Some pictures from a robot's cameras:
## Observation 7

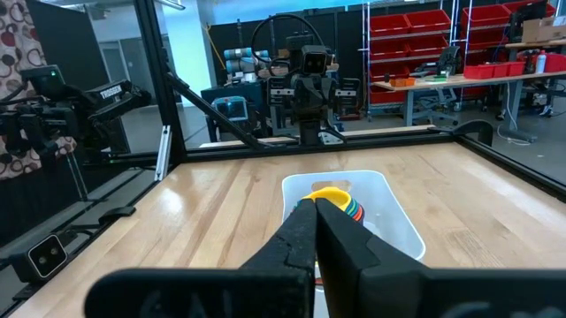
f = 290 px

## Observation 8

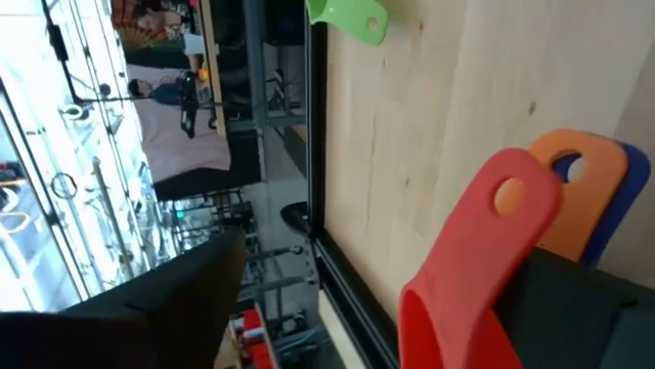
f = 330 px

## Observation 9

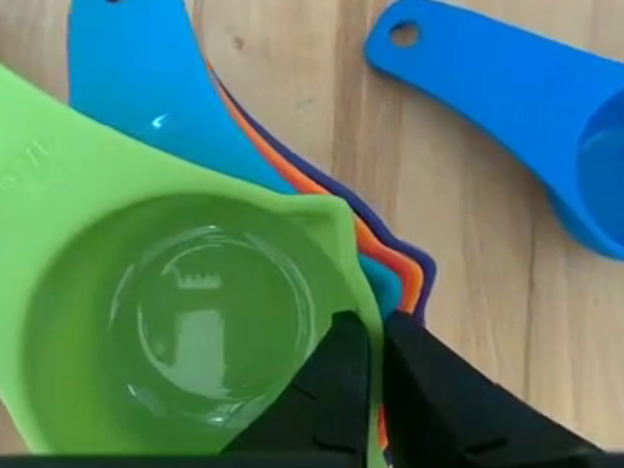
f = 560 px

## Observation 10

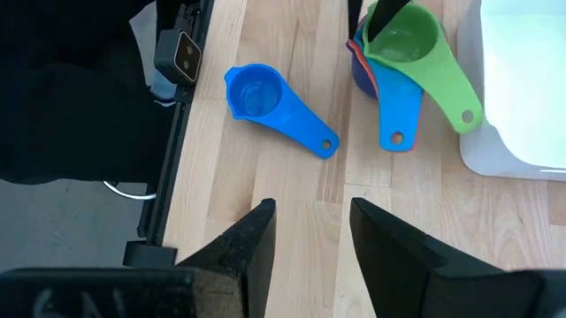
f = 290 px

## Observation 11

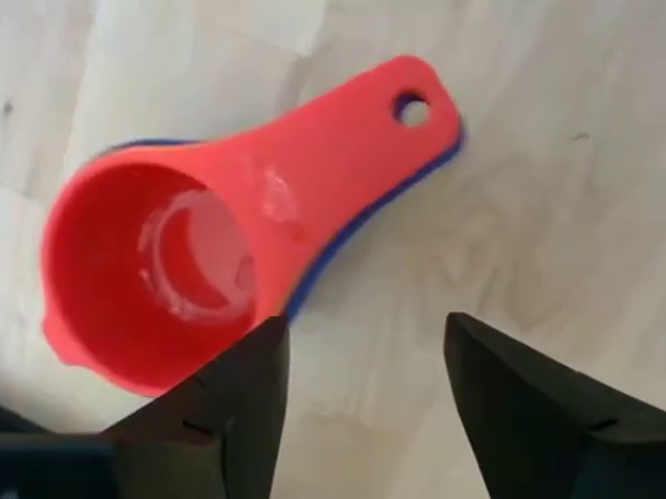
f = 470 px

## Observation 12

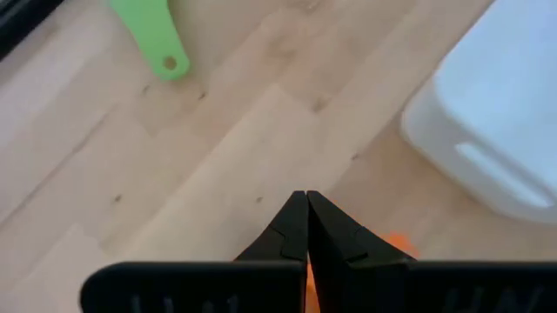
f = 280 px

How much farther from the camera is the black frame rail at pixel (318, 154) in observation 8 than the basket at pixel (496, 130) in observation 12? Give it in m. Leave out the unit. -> 0.27
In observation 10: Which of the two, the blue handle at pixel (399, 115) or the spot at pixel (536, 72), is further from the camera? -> spot at pixel (536, 72)
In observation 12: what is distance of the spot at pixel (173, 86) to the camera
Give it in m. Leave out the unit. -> 0.24
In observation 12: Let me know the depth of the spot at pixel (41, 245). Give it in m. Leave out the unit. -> 0.23
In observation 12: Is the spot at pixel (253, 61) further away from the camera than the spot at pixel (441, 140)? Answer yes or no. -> yes
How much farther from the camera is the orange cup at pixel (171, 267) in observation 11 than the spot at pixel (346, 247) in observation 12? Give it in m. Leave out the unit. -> 0.11
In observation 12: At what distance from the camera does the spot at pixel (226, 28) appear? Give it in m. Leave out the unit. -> 0.25
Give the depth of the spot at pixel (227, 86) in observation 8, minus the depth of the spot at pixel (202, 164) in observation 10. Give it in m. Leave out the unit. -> 2.17
